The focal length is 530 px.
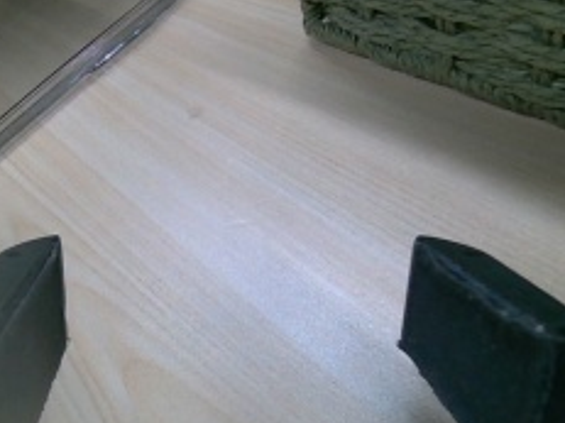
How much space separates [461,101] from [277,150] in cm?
5.7

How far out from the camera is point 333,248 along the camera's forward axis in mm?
154

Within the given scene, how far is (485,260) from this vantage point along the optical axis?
9.1 cm

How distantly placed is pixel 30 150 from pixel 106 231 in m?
0.069

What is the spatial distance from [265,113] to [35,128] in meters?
0.108

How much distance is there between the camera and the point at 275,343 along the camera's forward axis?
14.1cm

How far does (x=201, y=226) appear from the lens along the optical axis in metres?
0.170

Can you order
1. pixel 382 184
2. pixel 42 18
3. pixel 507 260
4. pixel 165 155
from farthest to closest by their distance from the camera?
pixel 42 18
pixel 165 155
pixel 382 184
pixel 507 260

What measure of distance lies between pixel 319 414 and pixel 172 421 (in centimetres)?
3.8

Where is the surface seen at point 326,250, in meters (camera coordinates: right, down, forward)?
(0.012, 0.011, 0.154)

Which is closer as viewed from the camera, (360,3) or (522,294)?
(522,294)

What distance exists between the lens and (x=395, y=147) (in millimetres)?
169

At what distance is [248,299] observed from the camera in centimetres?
15.0

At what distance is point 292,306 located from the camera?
0.146m

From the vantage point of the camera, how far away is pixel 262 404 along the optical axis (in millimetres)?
132

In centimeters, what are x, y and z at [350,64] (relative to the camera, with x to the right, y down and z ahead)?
(2.3, -5.1, 19.5)

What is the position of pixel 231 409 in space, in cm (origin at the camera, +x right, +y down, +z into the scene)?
(-1.3, 5.0, 13.3)

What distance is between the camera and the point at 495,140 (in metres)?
0.162

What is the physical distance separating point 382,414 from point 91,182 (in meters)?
0.132

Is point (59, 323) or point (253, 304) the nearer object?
point (59, 323)

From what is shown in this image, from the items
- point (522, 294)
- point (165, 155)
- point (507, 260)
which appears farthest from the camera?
point (165, 155)

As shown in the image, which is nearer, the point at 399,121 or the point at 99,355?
the point at 99,355

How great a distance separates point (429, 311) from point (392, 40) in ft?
0.368
